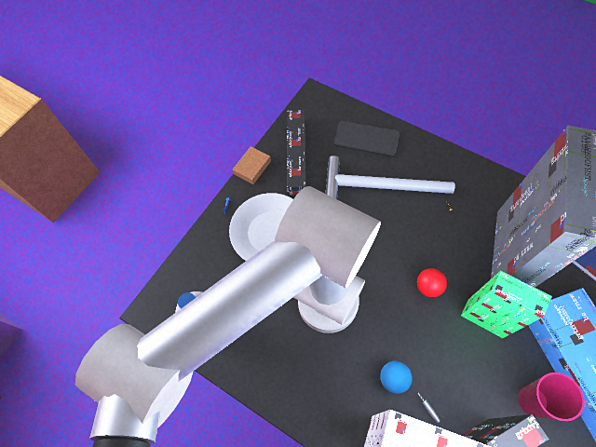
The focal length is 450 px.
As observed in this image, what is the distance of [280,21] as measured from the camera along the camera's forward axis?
2.507m

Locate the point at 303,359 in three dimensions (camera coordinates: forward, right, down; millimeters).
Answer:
(873, 10, 262)

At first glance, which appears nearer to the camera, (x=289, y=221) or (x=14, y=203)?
(x=289, y=221)

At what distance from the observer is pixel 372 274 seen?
0.942 m

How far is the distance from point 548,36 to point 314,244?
249.7 cm

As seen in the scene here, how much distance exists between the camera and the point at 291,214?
52.9 centimetres

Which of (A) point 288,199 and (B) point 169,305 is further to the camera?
(A) point 288,199

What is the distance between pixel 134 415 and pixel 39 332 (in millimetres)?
1577

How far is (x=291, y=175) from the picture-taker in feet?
3.296

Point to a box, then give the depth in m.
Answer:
(549, 211), 0.710 m

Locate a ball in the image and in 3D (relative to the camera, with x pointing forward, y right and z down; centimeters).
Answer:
[431,282], at (87.4, 25.7, 11.4)

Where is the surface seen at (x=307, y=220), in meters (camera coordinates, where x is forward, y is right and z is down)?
(0.523, 0.011, -0.004)

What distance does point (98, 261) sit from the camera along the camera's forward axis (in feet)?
6.337

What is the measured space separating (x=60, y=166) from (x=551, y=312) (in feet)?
6.038

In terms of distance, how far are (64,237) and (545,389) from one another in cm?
188.5

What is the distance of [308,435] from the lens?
32.15 inches

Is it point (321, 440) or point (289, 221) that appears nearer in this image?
point (289, 221)

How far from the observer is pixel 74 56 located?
2.444 m

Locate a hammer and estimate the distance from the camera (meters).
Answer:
(379, 182), 1.007 meters

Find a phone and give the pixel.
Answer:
(367,138)

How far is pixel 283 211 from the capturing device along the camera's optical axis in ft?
3.290
